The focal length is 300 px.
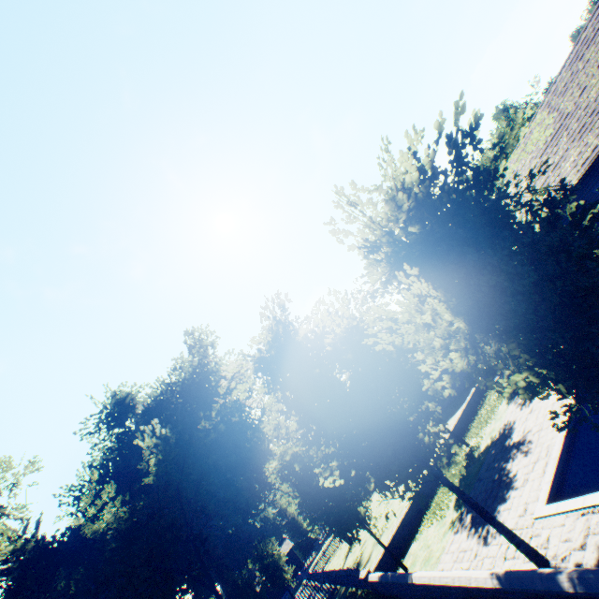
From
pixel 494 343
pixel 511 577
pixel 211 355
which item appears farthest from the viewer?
pixel 211 355

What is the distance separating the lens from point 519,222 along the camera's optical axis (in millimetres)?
3723

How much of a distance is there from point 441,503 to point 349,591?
10.1 meters

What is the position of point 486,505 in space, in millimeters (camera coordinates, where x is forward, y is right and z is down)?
(10391, 6478, 7160)

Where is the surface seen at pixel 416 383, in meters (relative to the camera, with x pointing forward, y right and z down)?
(7.14, 2.78, 2.00)

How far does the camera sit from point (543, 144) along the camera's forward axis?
1939 cm

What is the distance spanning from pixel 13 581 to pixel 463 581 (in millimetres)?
39064

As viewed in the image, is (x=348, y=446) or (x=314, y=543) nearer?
(x=348, y=446)

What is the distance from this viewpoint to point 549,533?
22.5 ft

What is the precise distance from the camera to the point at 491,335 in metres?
3.11

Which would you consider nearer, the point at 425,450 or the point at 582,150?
the point at 425,450

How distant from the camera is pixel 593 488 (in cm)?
800

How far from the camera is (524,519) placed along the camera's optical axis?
8.00 metres

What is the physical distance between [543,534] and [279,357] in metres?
7.63

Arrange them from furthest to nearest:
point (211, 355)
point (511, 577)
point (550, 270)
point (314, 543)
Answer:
point (314, 543), point (211, 355), point (511, 577), point (550, 270)

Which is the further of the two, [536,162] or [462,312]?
[536,162]

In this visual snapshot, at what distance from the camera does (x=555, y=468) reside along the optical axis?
822cm

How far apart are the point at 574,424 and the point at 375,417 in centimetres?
677

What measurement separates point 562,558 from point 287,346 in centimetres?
760

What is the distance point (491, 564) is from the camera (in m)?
7.99

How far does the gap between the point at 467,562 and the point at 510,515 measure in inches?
80.6

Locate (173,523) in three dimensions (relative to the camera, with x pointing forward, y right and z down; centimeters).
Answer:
(2416, -1015, 1808)

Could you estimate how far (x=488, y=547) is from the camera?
8.68m
